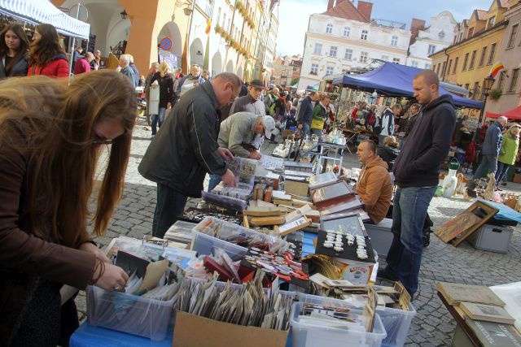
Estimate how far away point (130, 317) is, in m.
1.621
